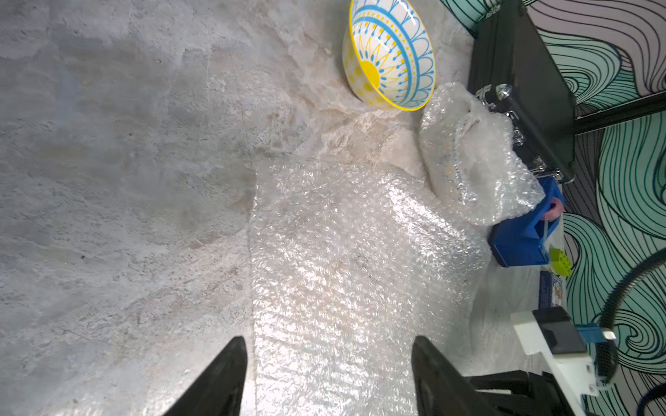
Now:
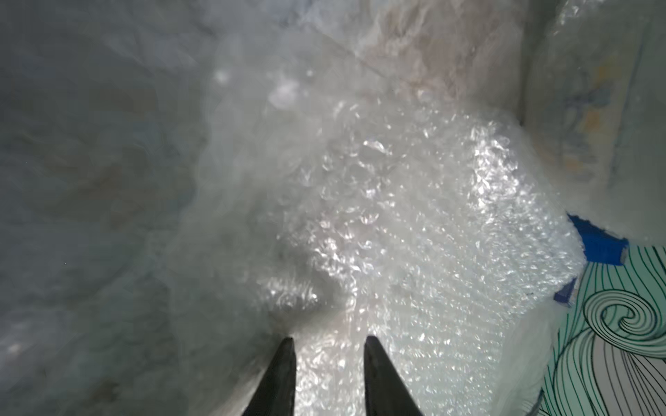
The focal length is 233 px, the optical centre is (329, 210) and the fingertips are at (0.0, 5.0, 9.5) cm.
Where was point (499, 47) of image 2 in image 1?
[397, 141]
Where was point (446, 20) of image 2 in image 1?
[360, 137]
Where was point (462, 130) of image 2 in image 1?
[375, 179]
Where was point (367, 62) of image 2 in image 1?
[322, 159]
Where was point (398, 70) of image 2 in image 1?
[338, 159]
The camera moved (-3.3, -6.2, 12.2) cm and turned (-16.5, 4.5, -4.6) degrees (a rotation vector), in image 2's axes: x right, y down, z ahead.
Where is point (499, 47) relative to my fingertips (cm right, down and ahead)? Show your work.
Same point in image 1: (397, 141)
Lens distortion: small
With the camera's turn undone = (397, 141) rotated by (16.5, -4.5, 4.6) degrees = (394, 67)
Shift in x = 394 − 499 = -105 px
Pixels from centre = 394 − 329 = 65 px
Depth = (focal length × move right − pixels from centre × move ahead) ÷ shift = (233 × (-3.3) − 65 × 12.2) ÷ (-105) = (-768.9 − 793) ÷ (-105) = -1561.9 ÷ (-105) = 14.9 cm
Right of the camera ≈ 10.9 cm
Down from the camera ≈ -9.8 cm
Offset = (right, down, depth) − fingertips = (10.9, -9.8, 14.9) − (0.0, 5.0, 9.5) = (10.9, -14.8, 5.4) cm
Between the fingers? no
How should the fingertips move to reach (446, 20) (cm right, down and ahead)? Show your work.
Same point in image 1: (360, 137)
Lens distortion: small
With the camera's turn undone = (360, 137) rotated by (16.5, -4.5, 4.6) degrees = (354, 57)
Shift in x = 354 − 446 = -92 px
Pixels from centre = 354 − 329 = 25 px
Depth = (focal length × move right − pixels from centre × move ahead) ÷ shift = (233 × (-3.3) − 25 × 12.2) ÷ (-92) = (-768.9 − 305) ÷ (-92) = -1073.9 ÷ (-92) = 11.7 cm
Right of the camera ≈ 6.0 cm
Down from the camera ≈ -9.0 cm
Offset = (right, down, depth) − fingertips = (6.0, -9.0, 11.7) − (0.0, 5.0, 9.5) = (6.0, -14.0, 2.2) cm
Between the fingers? no
